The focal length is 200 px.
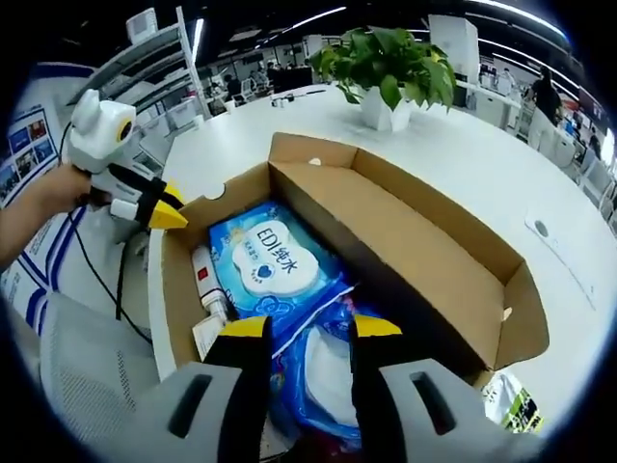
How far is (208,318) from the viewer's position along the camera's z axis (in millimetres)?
136

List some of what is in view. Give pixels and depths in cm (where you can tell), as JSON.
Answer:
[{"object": "blue EDI wipes pack", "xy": [270, 259], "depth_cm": 19.8}, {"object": "potted plant", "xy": [389, 68], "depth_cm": 31.0}, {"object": "grey mesh chair", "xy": [88, 376]}, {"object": "white tube", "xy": [203, 289], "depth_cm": 19.4}]

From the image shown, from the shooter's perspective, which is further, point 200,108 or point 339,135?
point 200,108

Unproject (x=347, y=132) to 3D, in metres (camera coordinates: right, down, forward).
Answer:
(0.100, -0.251, 0.489)

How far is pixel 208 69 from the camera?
405.3 centimetres

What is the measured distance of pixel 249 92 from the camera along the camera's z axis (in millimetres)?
4019

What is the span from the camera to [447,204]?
0.665ft

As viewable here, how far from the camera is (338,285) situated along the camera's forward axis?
0.515 ft

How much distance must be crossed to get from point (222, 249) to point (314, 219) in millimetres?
124

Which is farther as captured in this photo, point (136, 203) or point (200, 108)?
point (200, 108)

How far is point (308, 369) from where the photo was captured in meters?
0.111

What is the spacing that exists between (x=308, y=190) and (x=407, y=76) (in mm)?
383

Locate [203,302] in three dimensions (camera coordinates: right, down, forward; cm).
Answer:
(-11.2, 7.9, 18.5)

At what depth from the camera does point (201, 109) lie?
151.9 cm

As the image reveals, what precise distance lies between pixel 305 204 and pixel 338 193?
3.7 cm

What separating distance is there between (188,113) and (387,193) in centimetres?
209.3

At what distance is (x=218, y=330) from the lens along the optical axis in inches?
5.08
